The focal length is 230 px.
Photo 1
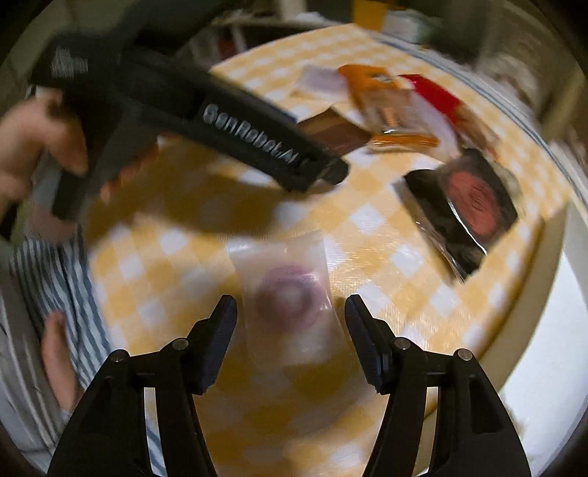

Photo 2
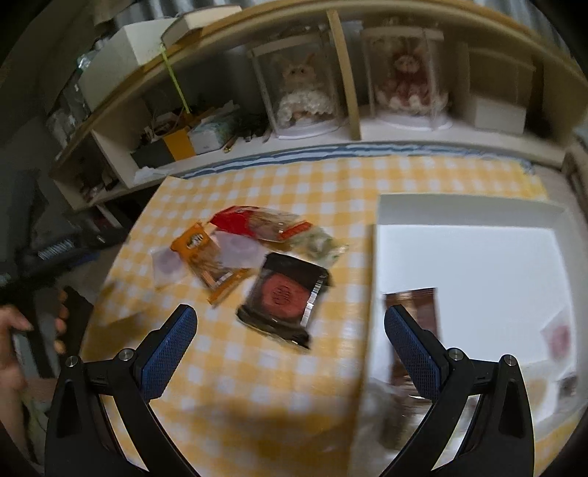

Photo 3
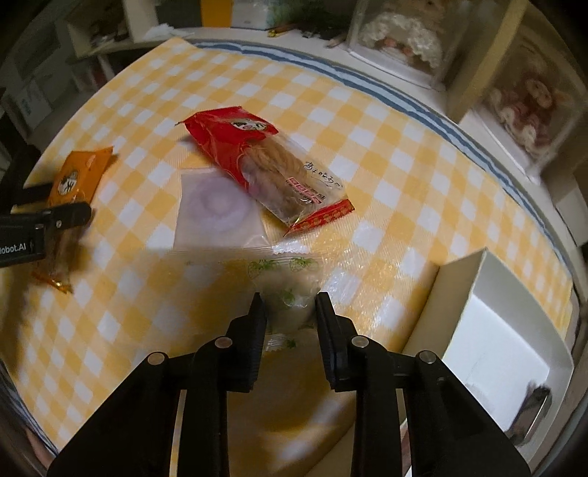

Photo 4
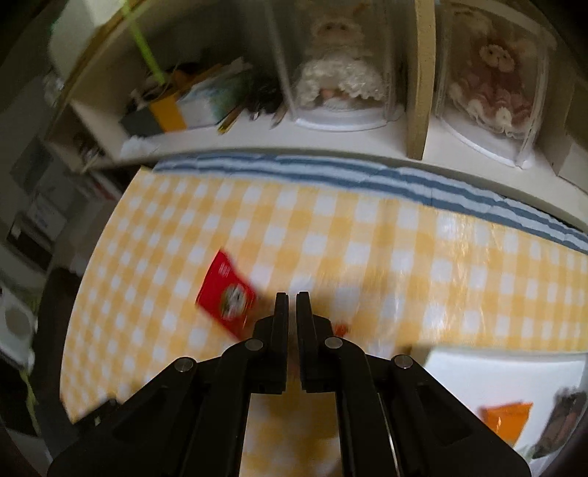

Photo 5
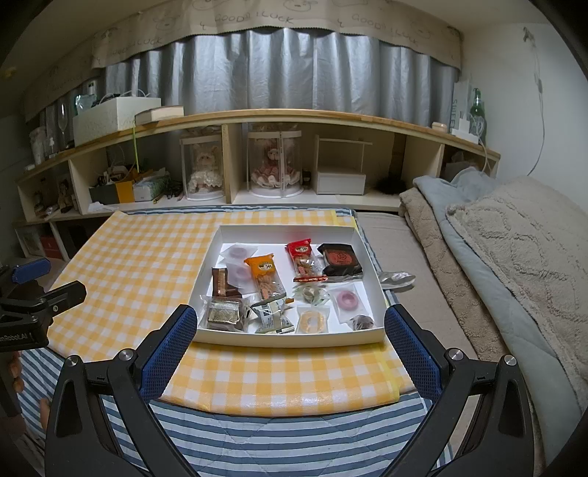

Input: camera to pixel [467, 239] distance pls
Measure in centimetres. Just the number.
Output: 39.4
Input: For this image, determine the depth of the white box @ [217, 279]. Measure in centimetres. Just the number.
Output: 41.4
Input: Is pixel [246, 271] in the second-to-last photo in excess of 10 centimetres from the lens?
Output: Yes.
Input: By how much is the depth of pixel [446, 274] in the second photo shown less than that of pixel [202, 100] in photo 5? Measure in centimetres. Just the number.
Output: 54.1
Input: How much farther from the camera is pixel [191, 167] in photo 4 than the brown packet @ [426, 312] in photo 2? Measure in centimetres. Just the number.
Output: 12.1
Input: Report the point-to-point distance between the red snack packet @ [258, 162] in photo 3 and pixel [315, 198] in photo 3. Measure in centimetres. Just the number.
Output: 3.9
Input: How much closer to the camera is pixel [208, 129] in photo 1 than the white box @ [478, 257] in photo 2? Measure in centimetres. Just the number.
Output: 12.7
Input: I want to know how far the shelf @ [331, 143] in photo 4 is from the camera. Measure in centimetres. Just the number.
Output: 25.7
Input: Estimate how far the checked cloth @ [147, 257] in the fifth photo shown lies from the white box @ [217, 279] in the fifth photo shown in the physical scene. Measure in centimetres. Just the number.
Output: 20.1
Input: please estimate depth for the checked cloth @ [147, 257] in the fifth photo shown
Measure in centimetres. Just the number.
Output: 45.4
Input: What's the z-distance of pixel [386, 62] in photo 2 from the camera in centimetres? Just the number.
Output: 33.0
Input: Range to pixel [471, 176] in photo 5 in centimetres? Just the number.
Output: 55.4
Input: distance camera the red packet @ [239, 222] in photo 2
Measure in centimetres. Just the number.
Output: 27.3
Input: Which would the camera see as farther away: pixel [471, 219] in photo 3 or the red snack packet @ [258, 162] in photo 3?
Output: pixel [471, 219] in photo 3
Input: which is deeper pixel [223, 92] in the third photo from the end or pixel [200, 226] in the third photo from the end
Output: pixel [223, 92] in the third photo from the end
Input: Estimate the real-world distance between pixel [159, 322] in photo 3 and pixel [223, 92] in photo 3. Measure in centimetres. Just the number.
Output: 20.5
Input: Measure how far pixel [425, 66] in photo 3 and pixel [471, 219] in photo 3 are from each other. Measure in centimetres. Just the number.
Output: 23.6
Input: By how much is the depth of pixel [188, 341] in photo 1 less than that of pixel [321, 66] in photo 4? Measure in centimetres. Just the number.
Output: 14.8
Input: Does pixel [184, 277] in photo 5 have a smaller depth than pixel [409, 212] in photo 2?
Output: No.
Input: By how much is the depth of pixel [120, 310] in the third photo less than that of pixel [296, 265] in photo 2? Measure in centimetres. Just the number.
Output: 10.3
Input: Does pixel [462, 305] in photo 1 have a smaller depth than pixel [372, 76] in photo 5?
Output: Yes.
